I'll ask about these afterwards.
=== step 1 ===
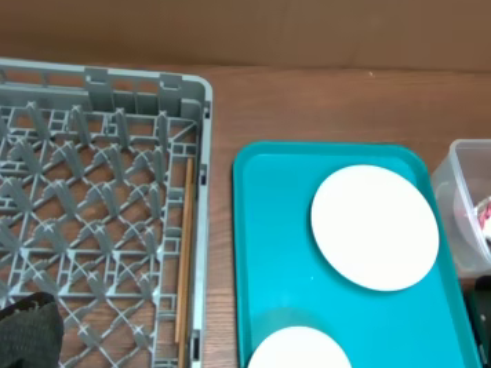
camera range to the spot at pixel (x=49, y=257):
55.6 cm
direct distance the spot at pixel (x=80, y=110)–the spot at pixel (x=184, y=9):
20.3 cm
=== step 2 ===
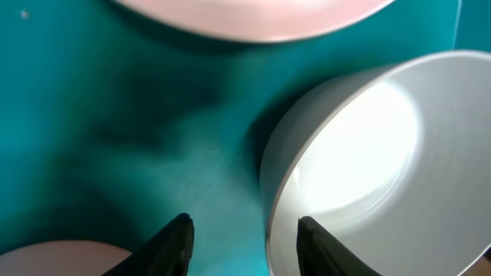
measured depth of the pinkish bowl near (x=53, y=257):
10.1 cm
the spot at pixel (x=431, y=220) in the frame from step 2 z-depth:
13.5 cm
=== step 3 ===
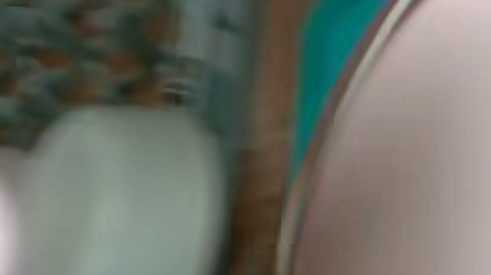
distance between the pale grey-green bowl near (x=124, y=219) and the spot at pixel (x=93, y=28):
20.0 cm
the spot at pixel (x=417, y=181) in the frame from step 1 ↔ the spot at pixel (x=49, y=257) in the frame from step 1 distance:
52.3 cm
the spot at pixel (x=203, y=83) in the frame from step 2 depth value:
10.5 cm
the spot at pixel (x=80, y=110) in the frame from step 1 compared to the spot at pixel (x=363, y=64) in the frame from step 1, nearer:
the spot at pixel (x=80, y=110) in the frame from step 1
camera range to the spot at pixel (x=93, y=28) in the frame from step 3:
37.5 cm
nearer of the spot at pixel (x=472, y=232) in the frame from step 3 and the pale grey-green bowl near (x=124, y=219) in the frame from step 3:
the spot at pixel (x=472, y=232) in the frame from step 3
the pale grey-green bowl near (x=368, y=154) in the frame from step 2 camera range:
13.7 cm
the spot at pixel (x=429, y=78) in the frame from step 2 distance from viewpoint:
10.7 cm
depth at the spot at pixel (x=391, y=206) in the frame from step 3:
12.1 cm
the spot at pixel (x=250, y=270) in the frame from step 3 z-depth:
34.2 cm
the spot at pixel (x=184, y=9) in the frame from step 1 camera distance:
63.0 cm
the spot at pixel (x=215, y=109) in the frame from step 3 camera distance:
30.8 cm
